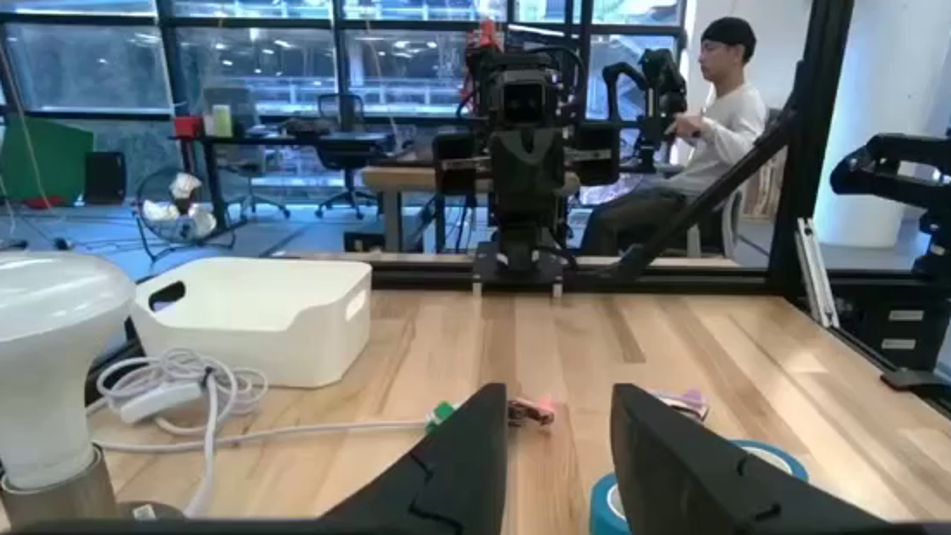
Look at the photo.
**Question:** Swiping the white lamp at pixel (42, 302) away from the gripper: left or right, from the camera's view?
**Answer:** Left.

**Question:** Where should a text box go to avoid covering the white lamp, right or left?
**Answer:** Right.

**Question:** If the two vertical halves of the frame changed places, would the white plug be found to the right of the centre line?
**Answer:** Yes.

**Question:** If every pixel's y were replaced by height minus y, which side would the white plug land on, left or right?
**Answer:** Left.

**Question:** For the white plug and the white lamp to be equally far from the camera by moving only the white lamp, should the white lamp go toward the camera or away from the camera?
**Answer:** Away from the camera.

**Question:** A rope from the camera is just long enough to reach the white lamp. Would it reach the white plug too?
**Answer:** No.

